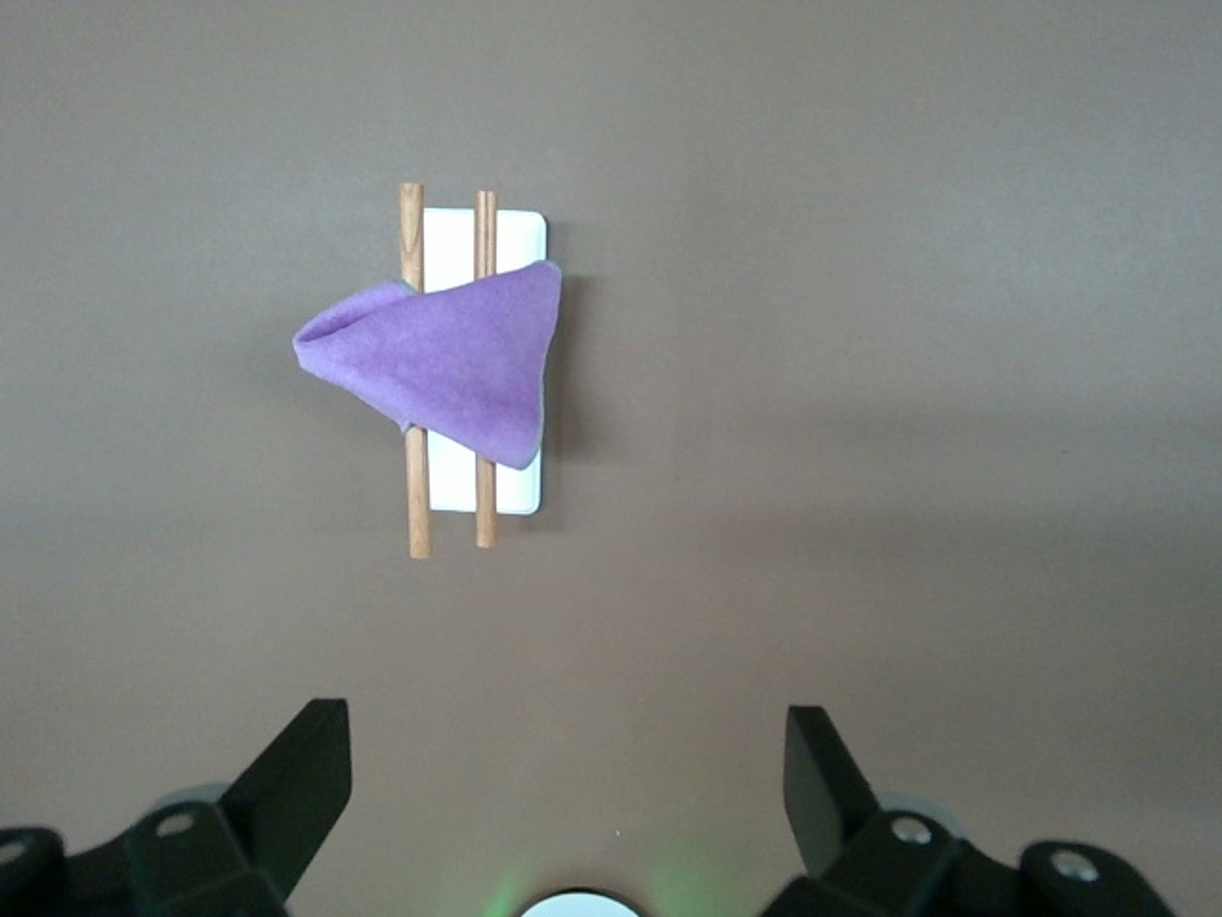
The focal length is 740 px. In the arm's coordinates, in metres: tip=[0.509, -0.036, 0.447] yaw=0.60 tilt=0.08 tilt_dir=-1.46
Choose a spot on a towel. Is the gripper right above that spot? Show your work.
Towel: pixel (443, 360)
Spot straight below the gripper: (626, 453)
Offset right in the picture ≈ -0.107 m
Offset up in the picture ≈ 0.082 m
Picture right, in the arm's axes = (cos(yaw), sin(yaw)) = (cos(0.60), sin(0.60)) = (0.825, 0.565)
Picture up, in the arm's axes = (-sin(yaw), cos(yaw)) = (-0.565, 0.825)
Move = offset right × picture right + offset up × picture up = -0.107 × (0.825, 0.565) + 0.082 × (-0.565, 0.825) = (-0.135, 0.007) m
Target = tip + move = (0.509, -0.036) + (-0.135, 0.007) = (0.374, -0.029) m
Distance to move = √((-0.135)² + 0.007²) = 0.135 m
Lined up (within 0.02 m)? 0.135 ≥ 0.02, so no
